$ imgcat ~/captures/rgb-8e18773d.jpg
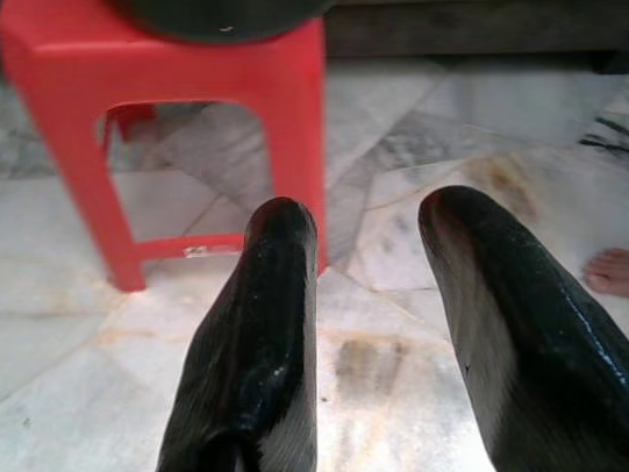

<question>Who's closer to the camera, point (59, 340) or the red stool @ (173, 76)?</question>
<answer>The red stool @ (173, 76)</answer>
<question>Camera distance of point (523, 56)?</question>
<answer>1.000 metres</answer>
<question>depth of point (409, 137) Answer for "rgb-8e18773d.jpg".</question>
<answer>0.885 metres</answer>
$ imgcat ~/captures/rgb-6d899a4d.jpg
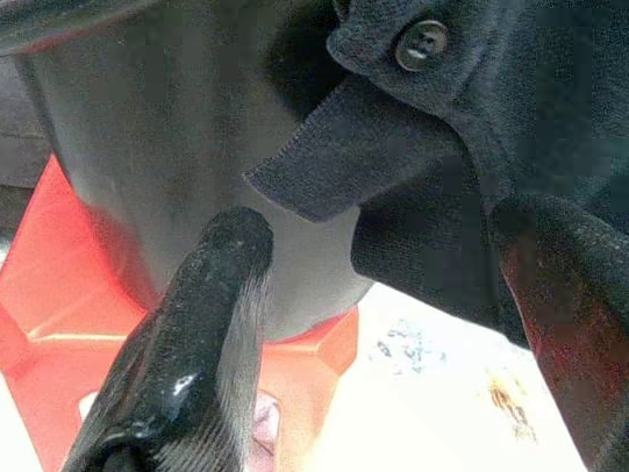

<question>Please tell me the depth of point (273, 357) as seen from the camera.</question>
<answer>0.343 metres</answer>
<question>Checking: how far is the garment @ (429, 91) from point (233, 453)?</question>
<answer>0.074 metres</answer>
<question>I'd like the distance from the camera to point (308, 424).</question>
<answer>0.432 metres</answer>
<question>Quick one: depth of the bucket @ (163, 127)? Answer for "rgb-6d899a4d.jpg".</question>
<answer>0.178 metres</answer>
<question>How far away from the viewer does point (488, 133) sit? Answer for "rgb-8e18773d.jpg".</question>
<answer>0.903 metres</answer>
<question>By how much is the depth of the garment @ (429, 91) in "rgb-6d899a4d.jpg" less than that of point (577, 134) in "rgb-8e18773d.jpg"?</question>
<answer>0.830 metres</answer>
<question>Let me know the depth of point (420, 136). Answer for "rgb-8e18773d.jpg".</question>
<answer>0.886 metres</answer>
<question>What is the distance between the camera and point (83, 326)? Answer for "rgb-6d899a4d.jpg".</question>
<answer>0.323 metres</answer>
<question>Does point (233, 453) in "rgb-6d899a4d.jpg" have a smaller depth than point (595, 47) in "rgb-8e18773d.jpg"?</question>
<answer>Yes</answer>
